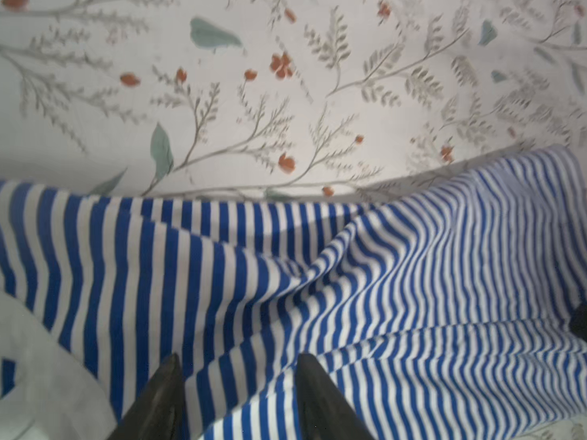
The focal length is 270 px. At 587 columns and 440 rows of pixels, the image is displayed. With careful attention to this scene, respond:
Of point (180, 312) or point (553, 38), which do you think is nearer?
point (180, 312)

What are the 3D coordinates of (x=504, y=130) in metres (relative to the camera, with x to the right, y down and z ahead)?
(0.169, -0.069, 0.256)

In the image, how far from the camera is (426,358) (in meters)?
0.181

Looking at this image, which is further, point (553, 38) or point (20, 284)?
point (553, 38)

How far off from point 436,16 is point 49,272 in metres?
0.314

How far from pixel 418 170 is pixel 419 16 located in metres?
0.123

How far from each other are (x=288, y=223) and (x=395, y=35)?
0.167 meters

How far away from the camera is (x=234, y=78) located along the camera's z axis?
0.154 metres

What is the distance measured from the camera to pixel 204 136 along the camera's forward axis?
141 mm

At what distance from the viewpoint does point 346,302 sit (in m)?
0.147

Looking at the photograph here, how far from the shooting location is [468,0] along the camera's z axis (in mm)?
264

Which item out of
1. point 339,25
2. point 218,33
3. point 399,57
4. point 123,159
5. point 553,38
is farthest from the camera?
point 553,38

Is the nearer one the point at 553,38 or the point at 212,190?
the point at 212,190

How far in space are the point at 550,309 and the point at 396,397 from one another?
144 mm

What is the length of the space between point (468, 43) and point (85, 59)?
0.948ft

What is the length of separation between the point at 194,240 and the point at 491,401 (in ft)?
0.694

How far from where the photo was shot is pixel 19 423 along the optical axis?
3.40 inches

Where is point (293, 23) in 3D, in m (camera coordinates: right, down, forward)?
(-0.002, -0.122, 0.178)

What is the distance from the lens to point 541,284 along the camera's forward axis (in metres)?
0.232

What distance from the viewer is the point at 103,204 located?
103mm

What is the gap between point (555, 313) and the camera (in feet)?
0.769

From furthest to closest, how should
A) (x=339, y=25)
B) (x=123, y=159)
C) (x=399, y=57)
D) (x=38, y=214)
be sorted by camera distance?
(x=399, y=57) → (x=339, y=25) → (x=123, y=159) → (x=38, y=214)

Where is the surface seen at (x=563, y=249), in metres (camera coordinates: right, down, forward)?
(0.199, 0.020, 0.245)
